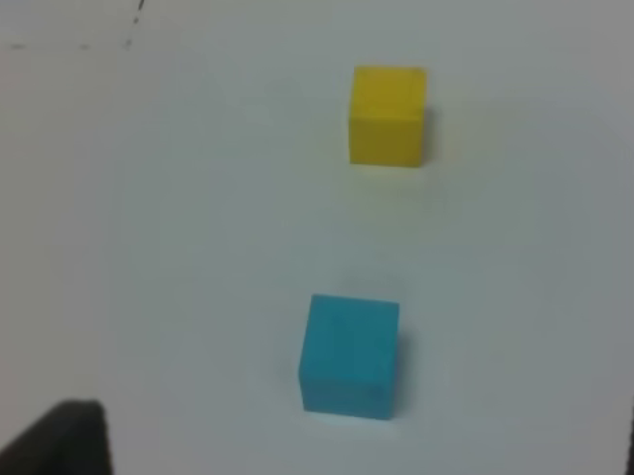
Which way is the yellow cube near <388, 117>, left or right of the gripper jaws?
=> Right!
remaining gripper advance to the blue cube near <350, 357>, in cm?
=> Roughly 19.5 centimeters.
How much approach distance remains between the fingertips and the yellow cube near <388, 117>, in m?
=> About 0.319 meters.
